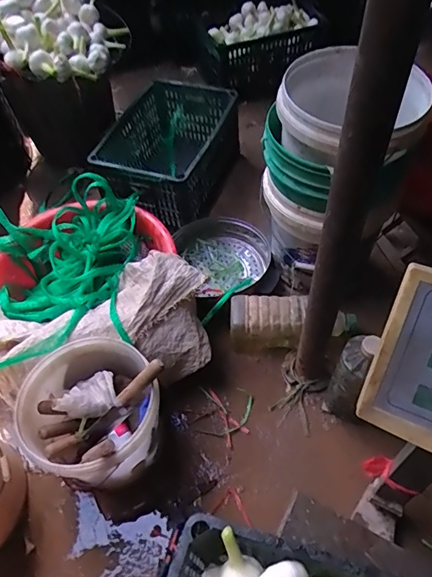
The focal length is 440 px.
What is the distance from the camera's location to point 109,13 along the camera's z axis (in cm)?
148.2

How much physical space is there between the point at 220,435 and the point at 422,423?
64.6 centimetres

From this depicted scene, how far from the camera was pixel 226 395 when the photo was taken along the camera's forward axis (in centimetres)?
100.6

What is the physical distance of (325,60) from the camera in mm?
902

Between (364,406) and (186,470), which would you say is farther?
(186,470)

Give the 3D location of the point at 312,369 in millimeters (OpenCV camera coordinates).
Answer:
(222, 187, 1015)

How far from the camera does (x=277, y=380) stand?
3.340ft

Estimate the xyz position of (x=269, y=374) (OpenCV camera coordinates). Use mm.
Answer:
(125, 200, 1026)

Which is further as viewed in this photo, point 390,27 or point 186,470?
point 186,470

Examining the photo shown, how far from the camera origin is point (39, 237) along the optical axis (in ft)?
3.611

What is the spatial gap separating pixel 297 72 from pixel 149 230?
488 millimetres

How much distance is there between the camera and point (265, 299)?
104.5 centimetres

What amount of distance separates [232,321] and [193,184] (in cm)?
42.8

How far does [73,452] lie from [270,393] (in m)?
0.438

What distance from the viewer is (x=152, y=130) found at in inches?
56.71

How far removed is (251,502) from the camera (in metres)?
0.888

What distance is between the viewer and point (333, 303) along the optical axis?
811 millimetres

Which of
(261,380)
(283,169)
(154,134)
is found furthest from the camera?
(154,134)

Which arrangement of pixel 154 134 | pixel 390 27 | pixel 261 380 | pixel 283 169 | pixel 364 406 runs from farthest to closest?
1. pixel 154 134
2. pixel 261 380
3. pixel 283 169
4. pixel 390 27
5. pixel 364 406

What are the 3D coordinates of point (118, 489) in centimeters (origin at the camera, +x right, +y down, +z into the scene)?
(-19.8, 40.8, 89.4)

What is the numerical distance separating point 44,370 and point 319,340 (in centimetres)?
54.1

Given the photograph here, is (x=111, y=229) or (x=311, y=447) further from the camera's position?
(x=111, y=229)

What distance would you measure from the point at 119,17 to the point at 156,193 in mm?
823
